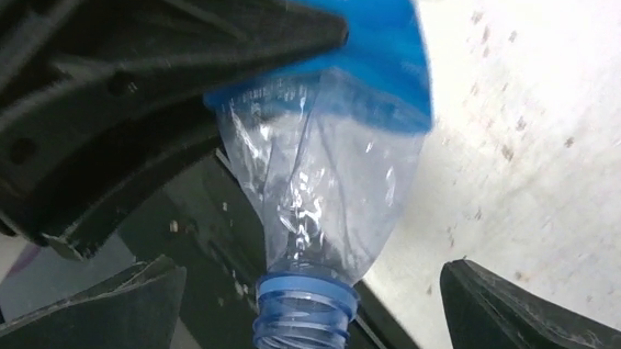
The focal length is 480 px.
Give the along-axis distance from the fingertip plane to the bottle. About 0.046m along the axis.
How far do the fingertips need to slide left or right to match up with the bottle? It's 0.006m right.
